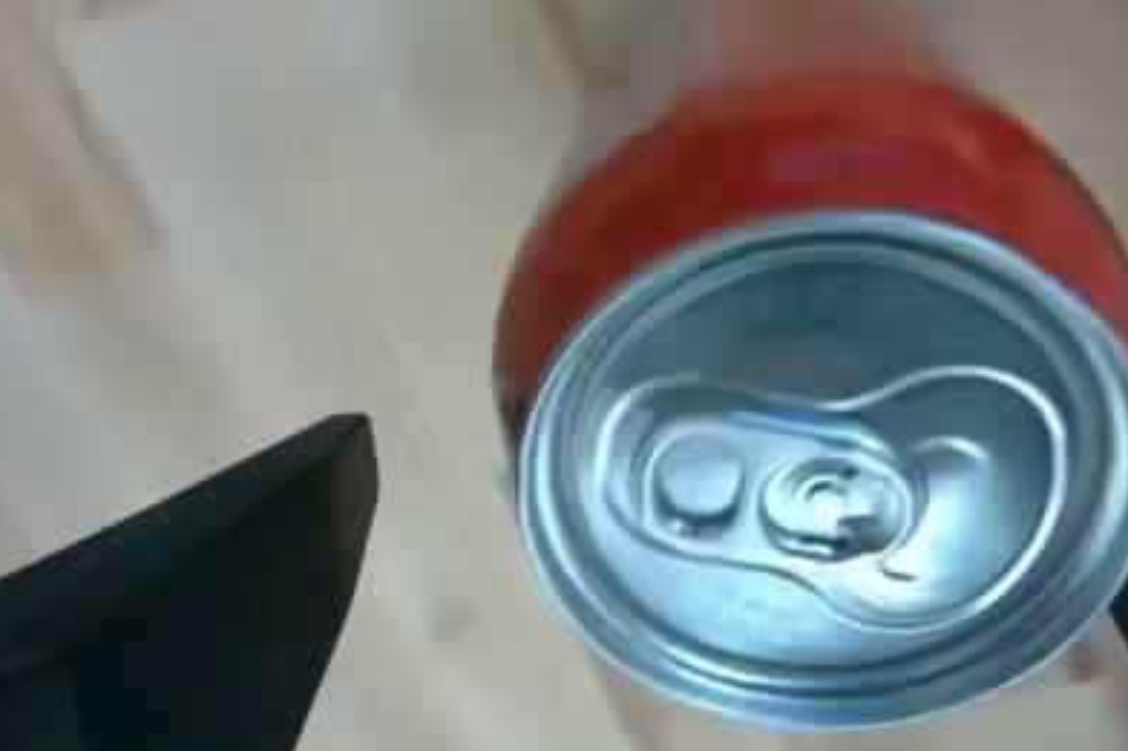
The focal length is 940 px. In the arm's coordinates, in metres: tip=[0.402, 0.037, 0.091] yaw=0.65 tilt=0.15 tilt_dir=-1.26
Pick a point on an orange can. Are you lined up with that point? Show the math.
Orange can: pixel (830, 473)
Spot straight below the gripper: (724, 456)
Gap right in the picture ~ 0.008 m
Gap up in the picture ~ 0.018 m
Picture right, in the arm's axes = (cos(yaw), sin(yaw)) = (cos(0.65), sin(0.65)) = (0.796, 0.605)
Picture up, in the arm's axes = (-sin(yaw), cos(yaw)) = (-0.605, 0.796)
Move = gap right * picture right + gap up * picture up = 0.008 * (0.796, 0.605) + 0.018 * (-0.605, 0.796) = (-0.005, 0.019) m
New position = tip + move = (0.402, 0.037) + (-0.005, 0.019) = (0.397, 0.056) m
Distance to move = sqrt((-0.005)**2 + 0.019**2) = 0.01965 m
Lined up (within 0.02 m)? 0.01965 < 0.02, so yes
